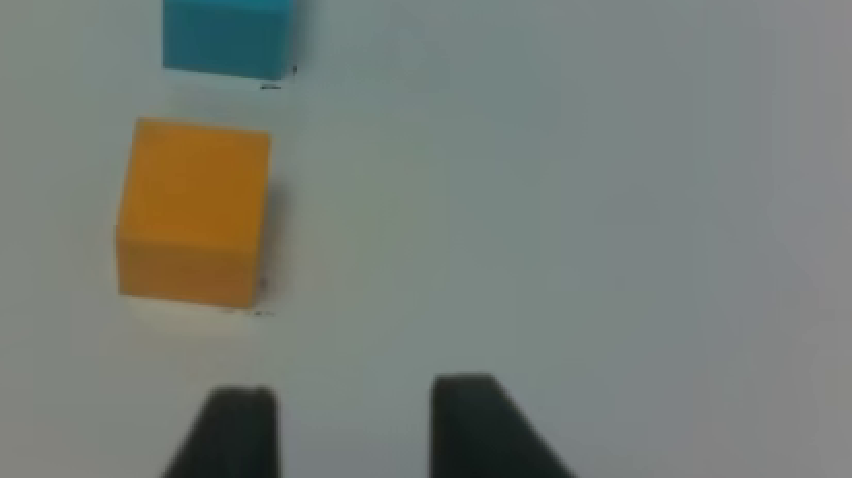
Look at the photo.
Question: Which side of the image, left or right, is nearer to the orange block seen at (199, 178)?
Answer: left

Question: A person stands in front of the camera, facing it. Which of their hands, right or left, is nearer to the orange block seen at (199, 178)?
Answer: right

